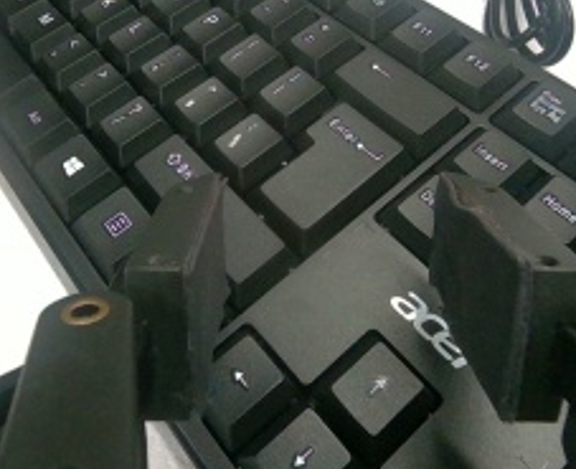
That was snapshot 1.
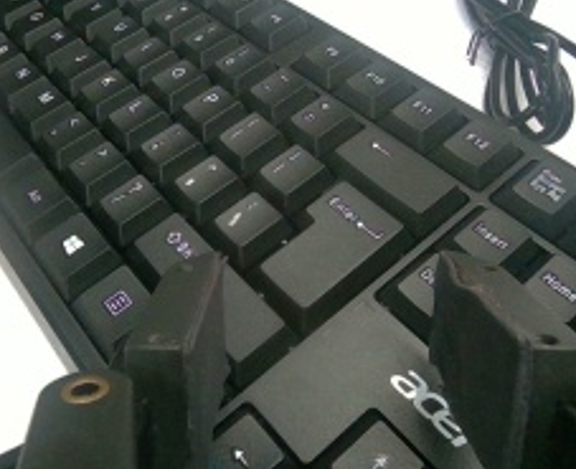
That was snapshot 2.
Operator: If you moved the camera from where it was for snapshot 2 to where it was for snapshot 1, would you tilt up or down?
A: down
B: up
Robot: A: down
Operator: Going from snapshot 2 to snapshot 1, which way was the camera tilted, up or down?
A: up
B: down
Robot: B: down
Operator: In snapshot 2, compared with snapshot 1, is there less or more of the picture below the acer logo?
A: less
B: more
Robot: A: less
